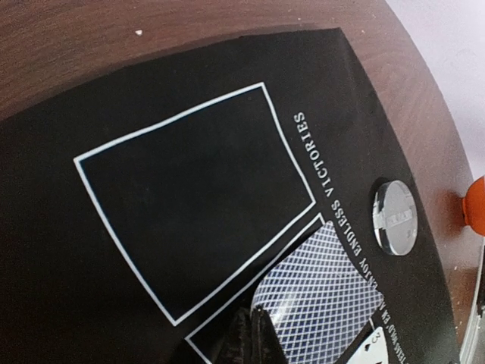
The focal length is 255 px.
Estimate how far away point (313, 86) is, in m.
0.153
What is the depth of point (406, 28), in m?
0.472
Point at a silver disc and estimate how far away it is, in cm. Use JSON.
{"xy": [394, 216], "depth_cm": 17.4}
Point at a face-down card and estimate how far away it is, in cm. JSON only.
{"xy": [326, 293], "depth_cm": 12.4}
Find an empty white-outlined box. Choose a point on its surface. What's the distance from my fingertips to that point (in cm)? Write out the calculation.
Where the fingertips would meet: at (252, 319), depth: about 9.3 cm
Empty white-outlined box: at (193, 197), depth: about 9.9 cm
Forward = object depth - fingertip depth = 9.9 - 9.3 = 0.6 cm
Right of the fingertips: about -2.3 cm
Down from the fingertips: about -4.9 cm
Total distance = sqrt(forward^2 + right^2 + down^2) = sqrt(0.6^2 + (-2.3)^2 + (-4.9)^2) = 5.4 cm
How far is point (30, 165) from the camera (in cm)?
6.5
